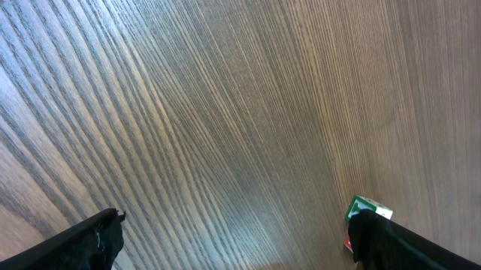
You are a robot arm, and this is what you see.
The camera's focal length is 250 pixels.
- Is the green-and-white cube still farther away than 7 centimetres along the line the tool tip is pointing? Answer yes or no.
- Yes
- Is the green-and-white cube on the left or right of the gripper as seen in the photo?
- From what I can see, right.
